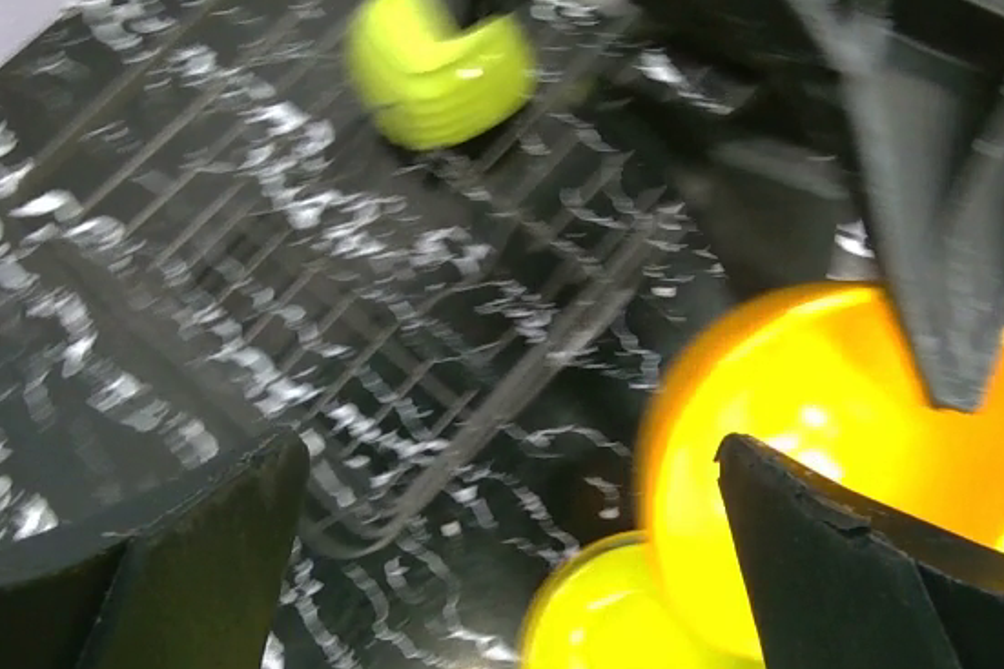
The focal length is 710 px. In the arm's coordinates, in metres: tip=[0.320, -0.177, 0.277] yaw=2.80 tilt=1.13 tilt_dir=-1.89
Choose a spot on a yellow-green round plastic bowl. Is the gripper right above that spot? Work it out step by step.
Yellow-green round plastic bowl: at (438, 82)
Going straight down, the gripper lands at: (533, 509)
Error right in the picture ≈ -0.055 m
Error up in the picture ≈ 0.231 m
Picture right, in the arm's axes = (cos(yaw), sin(yaw)) = (cos(2.80), sin(2.80)) = (-0.942, 0.335)
Picture up, in the arm's axes = (-sin(yaw), cos(yaw)) = (-0.335, -0.942)
Move = error right * picture right + error up * picture up = -0.055 * (-0.942, 0.335) + 0.231 * (-0.335, -0.942) = (-0.026, -0.236) m
Target = tip + move = (0.320, -0.177) + (-0.026, -0.236) = (0.294, -0.413) m
Distance to move = sqrt((-0.026)^2 + (-0.236)^2) = 0.237 m
Lined up (within 0.02 m)? 0.237 >= 0.02, so no
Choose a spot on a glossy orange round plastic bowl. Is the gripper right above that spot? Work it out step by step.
Glossy orange round plastic bowl: at (806, 369)
Going straight down, the gripper lands at: (533, 509)
Error right in the picture ≈ 0.084 m
Error up in the picture ≈ 0.031 m
Picture right, in the arm's axes = (cos(yaw), sin(yaw)) = (cos(2.80), sin(2.80)) = (-0.942, 0.335)
Picture up, in the arm's axes = (-sin(yaw), cos(yaw)) = (-0.335, -0.942)
Move = error right * picture right + error up * picture up = 0.084 * (-0.942, 0.335) + 0.031 * (-0.335, -0.942) = (-0.090, -0.001) m
Target = tip + move = (0.320, -0.177) + (-0.090, -0.001) = (0.230, -0.178) m
Distance to move = sqrt((-0.090)^2 + (-0.001)^2) = 0.090 m
Lined up (within 0.02 m)? 0.090 >= 0.02, so no
